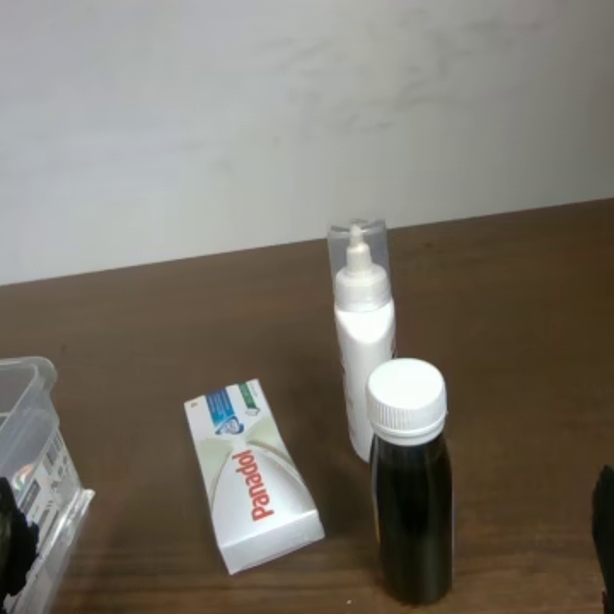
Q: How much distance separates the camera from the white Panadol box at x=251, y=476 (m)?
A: Roughly 0.298 metres.
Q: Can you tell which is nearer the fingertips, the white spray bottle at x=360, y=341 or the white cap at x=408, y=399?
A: The white cap is the closer one.
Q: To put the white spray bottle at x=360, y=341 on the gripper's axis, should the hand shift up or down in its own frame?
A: Move the gripper down.
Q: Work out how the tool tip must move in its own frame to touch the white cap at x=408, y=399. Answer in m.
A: The TCP reaches the white cap at x=408, y=399 after a tool-frame translation of 0.045 metres to the right, 0.045 metres down and 0.099 metres forward.
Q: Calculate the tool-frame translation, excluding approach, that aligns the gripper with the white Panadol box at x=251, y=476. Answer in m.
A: Move the gripper 0.018 metres to the left and 0.136 metres down.
